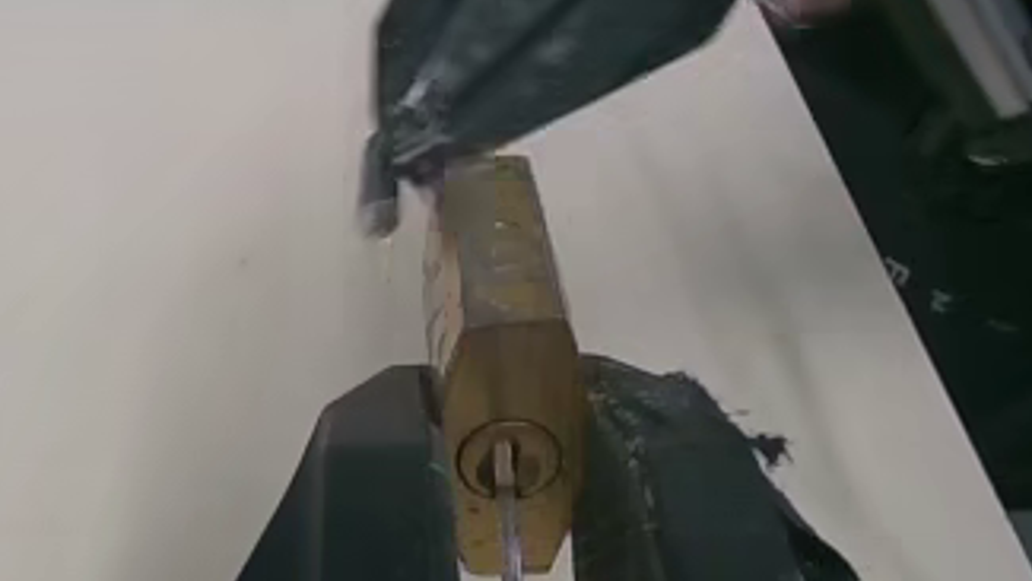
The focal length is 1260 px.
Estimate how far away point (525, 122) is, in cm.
13.8
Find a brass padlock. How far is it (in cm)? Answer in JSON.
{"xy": [506, 350], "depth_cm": 9.4}
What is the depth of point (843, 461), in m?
0.322
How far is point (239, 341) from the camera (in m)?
0.333
